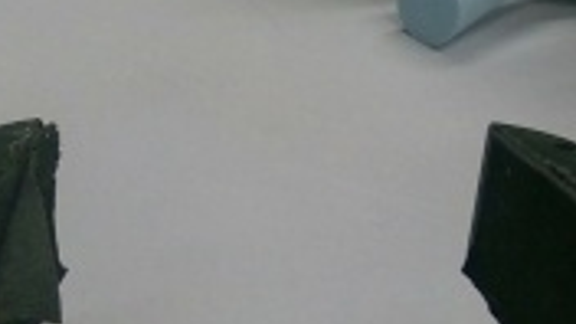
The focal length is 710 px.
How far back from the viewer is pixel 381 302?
0.614 ft

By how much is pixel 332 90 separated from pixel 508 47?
0.328 ft

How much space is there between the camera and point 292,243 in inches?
7.76

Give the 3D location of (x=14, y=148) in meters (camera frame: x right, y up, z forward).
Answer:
(-0.038, 0.002, 0.095)

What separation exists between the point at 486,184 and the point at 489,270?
1.3 cm

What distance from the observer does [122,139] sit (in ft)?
0.715

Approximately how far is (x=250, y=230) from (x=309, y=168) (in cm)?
3.7

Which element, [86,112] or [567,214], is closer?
[567,214]

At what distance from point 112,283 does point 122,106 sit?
3.03 inches

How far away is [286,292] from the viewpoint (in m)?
0.183

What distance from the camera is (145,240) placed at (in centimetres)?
18.6

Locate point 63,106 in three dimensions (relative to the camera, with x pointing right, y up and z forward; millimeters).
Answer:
(-72, 18, 225)

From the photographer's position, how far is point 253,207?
20.6 centimetres

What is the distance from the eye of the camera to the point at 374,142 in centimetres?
24.5

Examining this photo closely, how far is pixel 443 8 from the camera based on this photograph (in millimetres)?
297

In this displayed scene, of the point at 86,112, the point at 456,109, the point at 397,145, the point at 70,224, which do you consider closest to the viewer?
the point at 70,224

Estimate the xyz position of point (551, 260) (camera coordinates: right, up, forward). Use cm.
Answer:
(3.3, -1.3, 9.3)

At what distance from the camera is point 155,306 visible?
16.9cm

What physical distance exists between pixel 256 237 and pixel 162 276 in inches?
1.23

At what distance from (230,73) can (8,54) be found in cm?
7.8

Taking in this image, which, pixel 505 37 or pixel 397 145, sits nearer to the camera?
pixel 397 145

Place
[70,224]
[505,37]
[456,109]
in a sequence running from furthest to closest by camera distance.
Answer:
[505,37], [456,109], [70,224]
